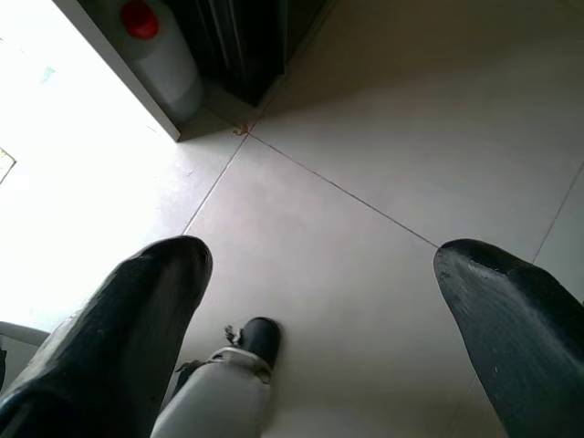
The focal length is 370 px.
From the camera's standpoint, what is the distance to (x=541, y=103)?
0.859 metres

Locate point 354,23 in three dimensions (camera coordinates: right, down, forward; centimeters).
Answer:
(14.5, -43.7, 84.7)

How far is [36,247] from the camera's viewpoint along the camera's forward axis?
0.685m

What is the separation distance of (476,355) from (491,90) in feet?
3.079

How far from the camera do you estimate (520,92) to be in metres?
0.862

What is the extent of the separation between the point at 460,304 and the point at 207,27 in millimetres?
572

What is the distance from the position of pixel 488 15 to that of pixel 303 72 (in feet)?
1.602

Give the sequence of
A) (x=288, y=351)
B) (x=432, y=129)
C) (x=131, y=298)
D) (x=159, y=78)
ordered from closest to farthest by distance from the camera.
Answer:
(x=131, y=298)
(x=159, y=78)
(x=288, y=351)
(x=432, y=129)

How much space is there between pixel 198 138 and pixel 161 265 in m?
0.680

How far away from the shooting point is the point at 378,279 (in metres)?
0.682

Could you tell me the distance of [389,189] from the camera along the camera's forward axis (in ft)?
2.374

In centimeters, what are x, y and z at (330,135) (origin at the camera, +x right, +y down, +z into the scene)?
(7.9, -15.7, 74.3)

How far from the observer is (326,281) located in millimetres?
681

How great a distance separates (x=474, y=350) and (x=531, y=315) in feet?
0.079

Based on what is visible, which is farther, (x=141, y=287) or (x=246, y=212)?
(x=246, y=212)

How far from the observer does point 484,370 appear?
81mm

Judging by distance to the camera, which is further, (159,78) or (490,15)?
(490,15)

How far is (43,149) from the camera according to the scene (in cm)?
71.1

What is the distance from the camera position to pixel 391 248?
695 mm

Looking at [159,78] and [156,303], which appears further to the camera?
[159,78]

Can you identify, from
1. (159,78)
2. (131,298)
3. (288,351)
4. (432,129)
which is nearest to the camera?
(131,298)

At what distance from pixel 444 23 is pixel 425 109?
23.5 cm

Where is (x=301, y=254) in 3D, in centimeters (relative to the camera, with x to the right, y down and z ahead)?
(1.9, 7.5, 69.0)
